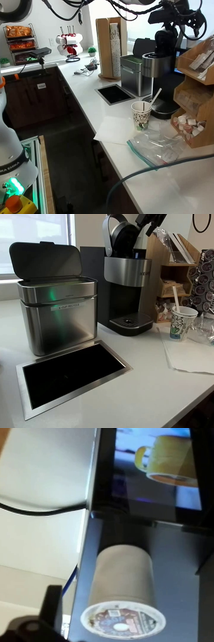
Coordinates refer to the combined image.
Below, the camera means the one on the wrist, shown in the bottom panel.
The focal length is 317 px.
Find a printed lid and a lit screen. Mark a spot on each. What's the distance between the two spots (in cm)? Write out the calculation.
Printed lid: at (124, 621), depth ≈ 18.4 cm
Lit screen: at (156, 464), depth ≈ 21.4 cm
Offset in the image plane ≈ 10.4 cm
Depth offset = 21.4 − 18.4 = 3.0 cm
Total distance = √(offset in the image plane² + depth offset²) = √(10.4² + 3.0²) = 10.8 cm
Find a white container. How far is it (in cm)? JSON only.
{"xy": [124, 581], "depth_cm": 18.0}
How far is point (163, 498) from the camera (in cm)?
19.5
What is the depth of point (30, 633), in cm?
11.2
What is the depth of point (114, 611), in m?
0.18
